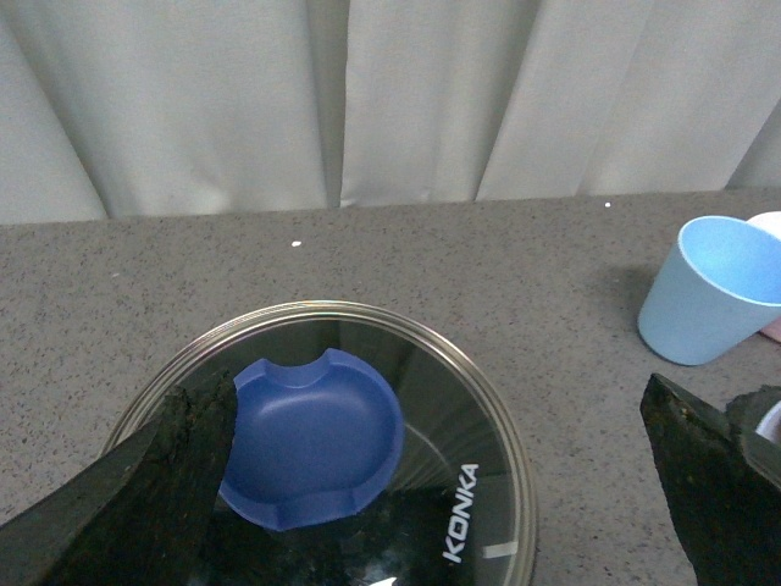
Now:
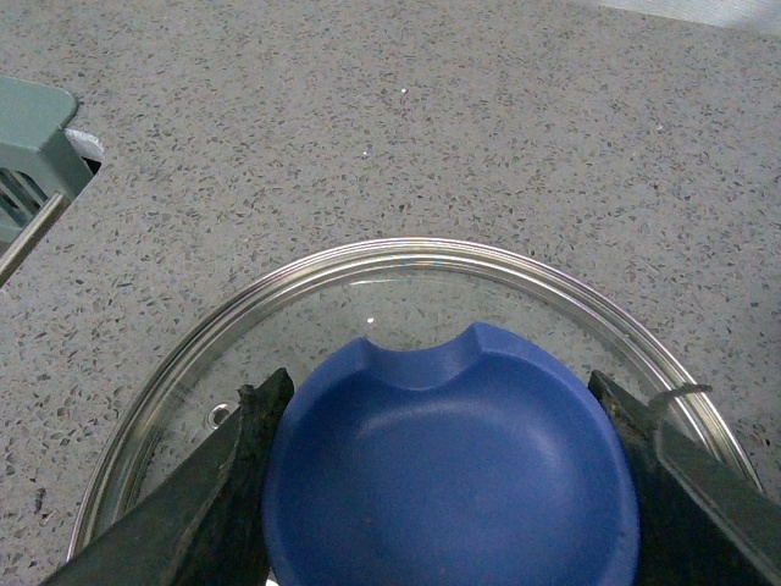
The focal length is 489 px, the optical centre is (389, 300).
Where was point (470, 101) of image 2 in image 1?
[9, 328]
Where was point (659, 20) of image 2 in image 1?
[170, 219]
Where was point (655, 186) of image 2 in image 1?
[126, 356]
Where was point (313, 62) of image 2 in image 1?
out of view
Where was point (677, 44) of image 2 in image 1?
[176, 237]
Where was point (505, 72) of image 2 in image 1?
[42, 295]
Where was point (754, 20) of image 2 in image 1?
[229, 207]
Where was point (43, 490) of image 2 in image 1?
out of view
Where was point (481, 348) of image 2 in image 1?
moved
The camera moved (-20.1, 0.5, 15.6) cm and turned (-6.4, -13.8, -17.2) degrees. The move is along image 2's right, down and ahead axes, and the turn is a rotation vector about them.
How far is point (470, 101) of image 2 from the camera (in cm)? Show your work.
Same point in image 1: (9, 328)
Lens distortion: small
With the camera's turn undone = (9, 328) rotated by (6.4, 13.8, 17.2) degrees = (181, 190)
Shift in x = 181 - 470 = -289 px
Pixels from centre = 181 - 389 = -208 px
Depth = (focal length × move right - pixels from centre × move ahead) / shift = (489 × (-20.1) - (-208) × 15.6) / (-289) = (-9828.9 - (-3244.8)) / (-289) = -6584.1 / (-289) = 22.8 cm
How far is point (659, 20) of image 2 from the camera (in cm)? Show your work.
Same point in image 1: (170, 219)
Lens distortion: small
With the camera's turn undone = (170, 219) rotated by (6.4, 13.8, 17.2) degrees = (333, 127)
Shift in x = 333 - 659 = -326 px
Pixels from centre = 333 - 389 = -56 px
Depth = (focal length × move right - pixels from centre × move ahead) / shift = (489 × (-20.1) - (-56) × 15.6) / (-326) = (-9828.9 - (-873.6)) / (-326) = -8955.3 / (-326) = 27.5 cm
